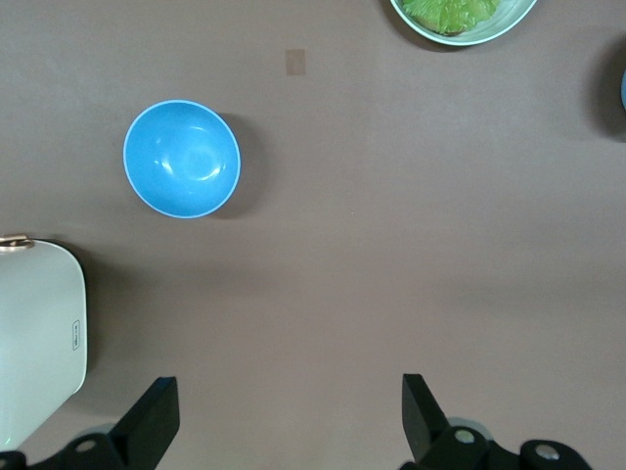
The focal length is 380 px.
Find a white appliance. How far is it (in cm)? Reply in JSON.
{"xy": [42, 281], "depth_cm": 43.9}
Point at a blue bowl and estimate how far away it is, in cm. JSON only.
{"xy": [181, 149], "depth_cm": 47.8}
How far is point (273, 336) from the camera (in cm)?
54.8
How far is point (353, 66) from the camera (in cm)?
46.5
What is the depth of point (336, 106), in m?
0.475
